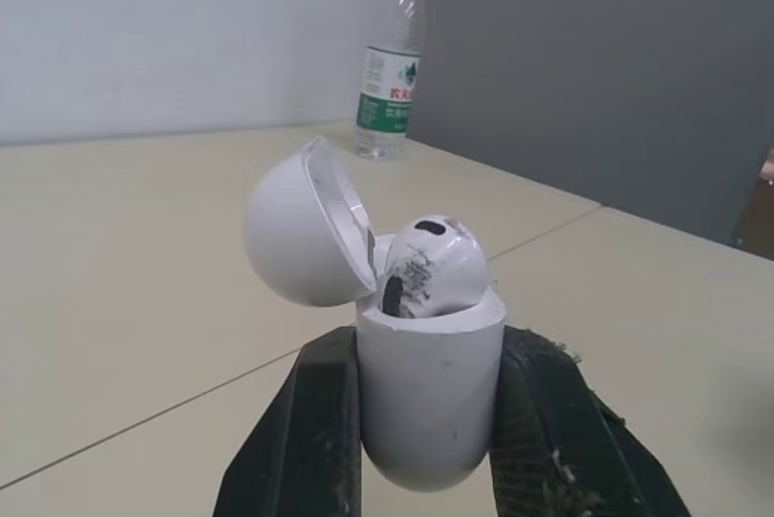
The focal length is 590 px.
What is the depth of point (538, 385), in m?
0.072
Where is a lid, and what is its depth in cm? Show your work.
Pixel: (308, 240)
Edges: (275, 167), (339, 303)
Apparent size = √((339 - 275)² + (303 - 167)²) = 150 px
Physical size ≈ 2.0 cm
Distance = focal length × physical size / apparent size = 590 × 2.0 / 150 = 7.9 cm
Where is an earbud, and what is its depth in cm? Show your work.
Pixel: (435, 270)
Edges: (384, 267), (485, 267)
Apparent size = 485 - 384 = 101 px
Physical size ≈ 1.3 cm
Distance = focal length × physical size / apparent size = 590 × 1.3 / 101 = 7.6 cm
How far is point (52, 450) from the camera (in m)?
0.239
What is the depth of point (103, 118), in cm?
62.2
